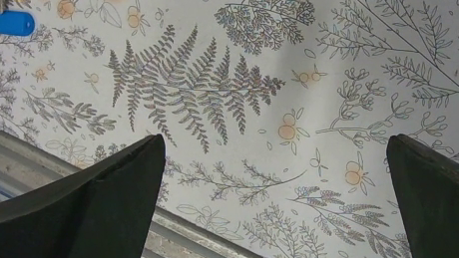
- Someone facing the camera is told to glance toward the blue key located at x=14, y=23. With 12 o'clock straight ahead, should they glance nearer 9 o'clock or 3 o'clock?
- 3 o'clock
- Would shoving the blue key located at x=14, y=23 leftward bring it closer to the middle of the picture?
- no
